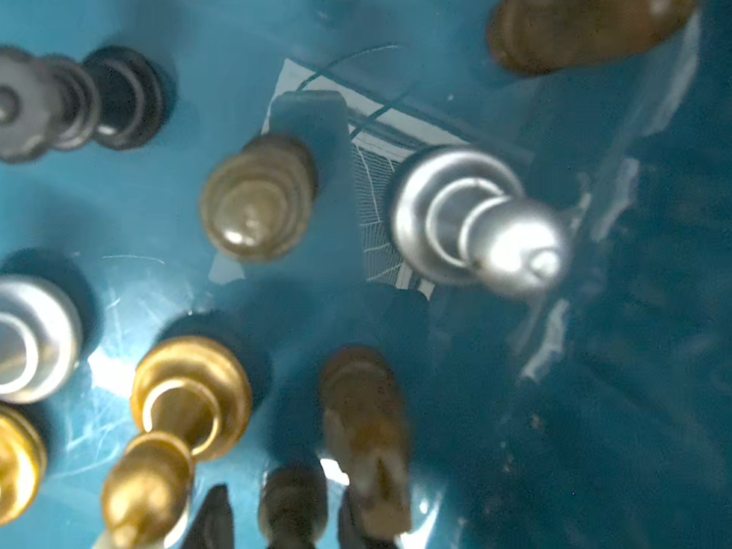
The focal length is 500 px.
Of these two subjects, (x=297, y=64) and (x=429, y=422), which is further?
(x=429, y=422)

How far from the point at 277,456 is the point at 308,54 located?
0.081m

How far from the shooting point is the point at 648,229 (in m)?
0.104

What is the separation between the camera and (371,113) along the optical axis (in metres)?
0.099

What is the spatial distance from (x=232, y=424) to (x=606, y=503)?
0.066m

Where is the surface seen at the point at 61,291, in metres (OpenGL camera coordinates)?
(-0.063, -0.003, -0.096)

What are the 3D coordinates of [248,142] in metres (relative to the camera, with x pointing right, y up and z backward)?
(-0.024, 0.025, -0.098)

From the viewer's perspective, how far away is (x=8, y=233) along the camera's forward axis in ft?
0.314

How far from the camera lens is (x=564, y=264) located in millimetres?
68

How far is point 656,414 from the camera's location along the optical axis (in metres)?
0.092

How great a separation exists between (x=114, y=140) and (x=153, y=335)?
4.1cm

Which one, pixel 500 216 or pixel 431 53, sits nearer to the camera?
pixel 500 216

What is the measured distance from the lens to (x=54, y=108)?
0.056 metres

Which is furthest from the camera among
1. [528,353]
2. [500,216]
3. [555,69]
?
[528,353]

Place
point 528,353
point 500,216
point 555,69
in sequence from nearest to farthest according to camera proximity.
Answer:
point 500,216, point 555,69, point 528,353

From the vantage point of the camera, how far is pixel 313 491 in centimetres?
10.6

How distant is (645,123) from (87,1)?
112 mm

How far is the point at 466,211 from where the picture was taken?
8.6 centimetres

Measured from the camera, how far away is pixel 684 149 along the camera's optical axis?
0.101 m

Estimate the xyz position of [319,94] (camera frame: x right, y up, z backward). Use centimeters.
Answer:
(-1.0, 3.4, -9.7)

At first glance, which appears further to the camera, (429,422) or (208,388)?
(429,422)

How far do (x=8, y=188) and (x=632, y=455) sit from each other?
0.410 feet

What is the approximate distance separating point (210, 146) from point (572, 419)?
0.283 ft
